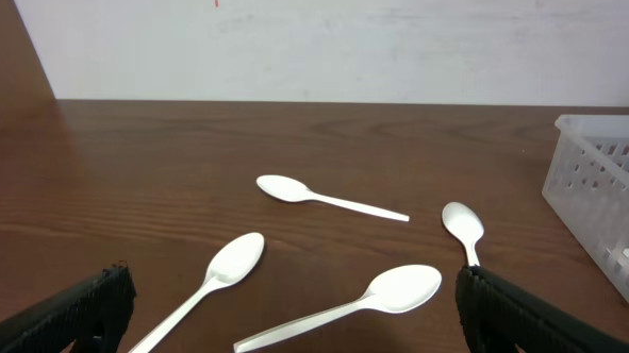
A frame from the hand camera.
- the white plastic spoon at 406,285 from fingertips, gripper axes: 9.2 cm to the right, 13.7 cm down, 13.3 cm forward
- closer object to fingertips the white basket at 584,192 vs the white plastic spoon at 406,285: the white plastic spoon
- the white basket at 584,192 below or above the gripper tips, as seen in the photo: above
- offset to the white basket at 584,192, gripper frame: 26.1 cm to the right, 8.6 cm down, 19.1 cm forward
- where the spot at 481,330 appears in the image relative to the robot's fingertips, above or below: below
